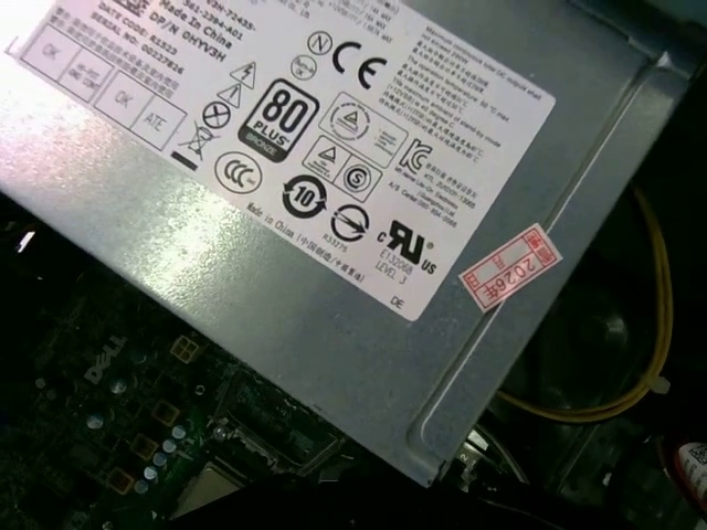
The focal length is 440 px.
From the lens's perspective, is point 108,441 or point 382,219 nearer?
point 382,219

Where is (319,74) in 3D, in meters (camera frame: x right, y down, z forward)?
(-0.005, -0.031, 0.069)

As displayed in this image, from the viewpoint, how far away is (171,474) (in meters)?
0.199

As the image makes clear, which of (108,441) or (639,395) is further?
(108,441)

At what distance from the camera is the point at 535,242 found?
0.067 m

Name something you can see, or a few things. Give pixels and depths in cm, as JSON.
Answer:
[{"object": "cpu", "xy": [211, 488], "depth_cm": 19.6}, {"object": "grey power supply", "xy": [333, 221], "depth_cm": 6.8}]

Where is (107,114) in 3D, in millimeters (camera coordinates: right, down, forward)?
(-40, -25, 70)

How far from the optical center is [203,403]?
0.667ft

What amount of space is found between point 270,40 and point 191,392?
175mm

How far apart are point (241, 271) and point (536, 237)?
46 mm

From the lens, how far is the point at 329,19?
0.070 metres

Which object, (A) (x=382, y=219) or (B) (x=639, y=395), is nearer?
(A) (x=382, y=219)

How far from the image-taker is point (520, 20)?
7.0cm

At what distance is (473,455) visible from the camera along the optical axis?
202 mm

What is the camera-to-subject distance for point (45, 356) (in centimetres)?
20.5

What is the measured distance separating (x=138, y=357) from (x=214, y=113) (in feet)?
0.556

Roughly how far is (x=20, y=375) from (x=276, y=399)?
121mm

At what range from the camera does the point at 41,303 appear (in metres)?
0.188
